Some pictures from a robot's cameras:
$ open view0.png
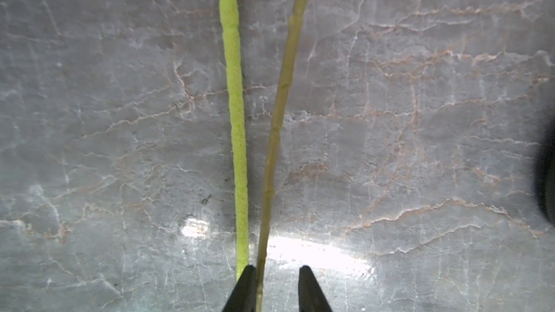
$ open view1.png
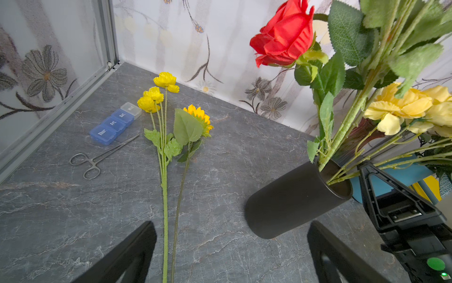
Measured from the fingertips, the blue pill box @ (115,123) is thirty-seven centimetres away.
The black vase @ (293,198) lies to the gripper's right.
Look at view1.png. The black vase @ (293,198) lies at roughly twenty-six centimetres from the camera.
